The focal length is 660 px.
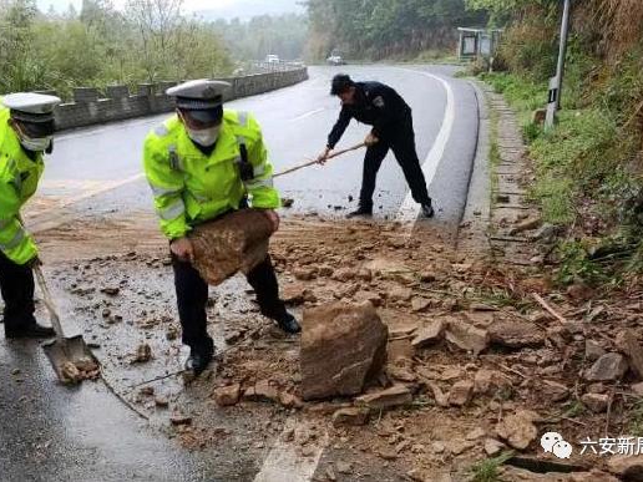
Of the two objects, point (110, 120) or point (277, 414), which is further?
point (110, 120)

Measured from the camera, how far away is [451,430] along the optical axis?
3.02m

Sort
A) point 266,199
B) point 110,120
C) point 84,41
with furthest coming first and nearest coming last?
point 84,41
point 110,120
point 266,199

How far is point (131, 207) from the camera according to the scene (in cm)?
701

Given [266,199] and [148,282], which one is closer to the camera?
[266,199]

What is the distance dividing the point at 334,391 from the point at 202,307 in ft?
3.05

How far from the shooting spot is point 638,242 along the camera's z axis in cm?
474

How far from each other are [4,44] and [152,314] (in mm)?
14069

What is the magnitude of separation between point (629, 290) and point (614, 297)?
103 mm

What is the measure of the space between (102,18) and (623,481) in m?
29.3

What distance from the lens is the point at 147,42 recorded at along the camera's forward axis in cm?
2285

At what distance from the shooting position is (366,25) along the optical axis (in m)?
69.8

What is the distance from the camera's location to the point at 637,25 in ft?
22.7

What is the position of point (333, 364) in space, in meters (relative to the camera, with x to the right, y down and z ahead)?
(0.06, 0.61, 3.25)

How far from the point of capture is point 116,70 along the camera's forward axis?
2003 centimetres

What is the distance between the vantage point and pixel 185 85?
3.18 metres

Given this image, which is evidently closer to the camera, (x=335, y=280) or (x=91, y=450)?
(x=91, y=450)

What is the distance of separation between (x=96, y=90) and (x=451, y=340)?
44.4 feet

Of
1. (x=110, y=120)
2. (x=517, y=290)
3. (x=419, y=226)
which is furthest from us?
(x=110, y=120)

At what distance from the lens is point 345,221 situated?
6.59 metres

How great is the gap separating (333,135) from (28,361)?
3.84 metres

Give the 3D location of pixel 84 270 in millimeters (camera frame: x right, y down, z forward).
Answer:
(-1878, 237, 5138)

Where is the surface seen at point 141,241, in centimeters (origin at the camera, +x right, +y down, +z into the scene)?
(-162, 0, 587)
